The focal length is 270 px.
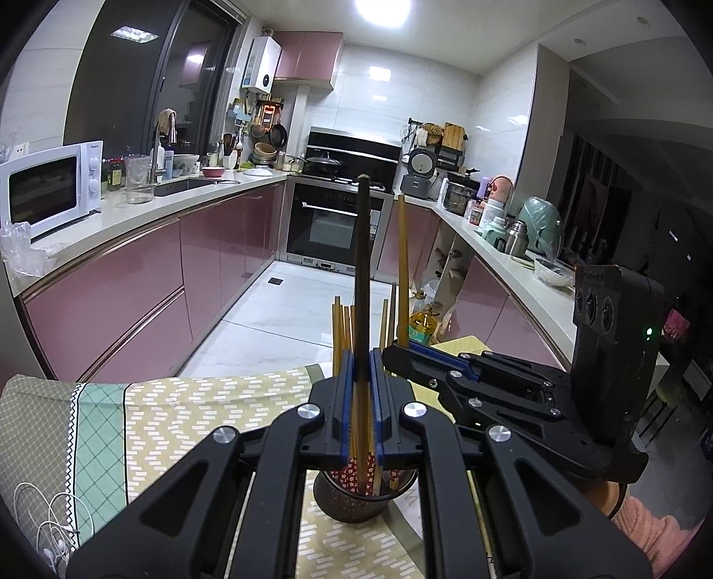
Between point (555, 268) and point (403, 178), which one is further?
point (403, 178)

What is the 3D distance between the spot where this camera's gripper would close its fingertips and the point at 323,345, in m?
1.48

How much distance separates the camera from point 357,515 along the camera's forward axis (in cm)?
20.0

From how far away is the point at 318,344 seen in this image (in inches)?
61.56

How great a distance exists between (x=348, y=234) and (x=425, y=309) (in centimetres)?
106.7

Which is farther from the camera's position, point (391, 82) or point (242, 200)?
point (391, 82)

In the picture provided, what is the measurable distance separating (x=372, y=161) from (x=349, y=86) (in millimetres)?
870

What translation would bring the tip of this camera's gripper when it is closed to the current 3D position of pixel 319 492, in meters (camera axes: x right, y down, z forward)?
(-0.039, 0.170, 0.087)

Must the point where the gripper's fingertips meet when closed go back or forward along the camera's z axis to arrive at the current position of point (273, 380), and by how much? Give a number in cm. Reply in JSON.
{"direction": "forward", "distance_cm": 22.3}

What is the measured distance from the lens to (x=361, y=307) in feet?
0.37

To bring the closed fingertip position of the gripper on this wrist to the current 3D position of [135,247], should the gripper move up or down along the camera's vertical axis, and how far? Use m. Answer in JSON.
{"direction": "up", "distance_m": 0.166}

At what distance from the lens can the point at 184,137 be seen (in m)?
1.54

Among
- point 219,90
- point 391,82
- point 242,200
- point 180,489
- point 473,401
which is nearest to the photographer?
point 180,489

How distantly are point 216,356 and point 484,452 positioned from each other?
57.48 inches

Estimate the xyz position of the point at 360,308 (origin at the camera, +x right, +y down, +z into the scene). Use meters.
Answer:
(0.001, 0.008, 0.113)

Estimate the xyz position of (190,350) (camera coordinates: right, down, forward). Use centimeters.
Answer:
(-84.3, 31.5, 116.2)

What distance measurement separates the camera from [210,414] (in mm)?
282

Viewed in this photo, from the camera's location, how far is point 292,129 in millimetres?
2325

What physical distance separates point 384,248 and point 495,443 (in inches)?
90.51

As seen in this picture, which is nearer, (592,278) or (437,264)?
(592,278)

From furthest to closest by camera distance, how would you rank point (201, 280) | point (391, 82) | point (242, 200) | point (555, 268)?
point (391, 82)
point (242, 200)
point (201, 280)
point (555, 268)

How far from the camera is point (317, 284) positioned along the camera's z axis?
220.3 cm

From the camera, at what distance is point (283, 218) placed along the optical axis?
2.27 metres

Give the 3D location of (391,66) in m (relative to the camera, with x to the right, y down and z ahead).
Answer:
(0.324, -2.206, 2.064)

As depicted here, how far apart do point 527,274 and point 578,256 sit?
163.6 cm

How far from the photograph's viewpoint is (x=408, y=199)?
215.6 cm

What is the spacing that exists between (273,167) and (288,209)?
626 mm
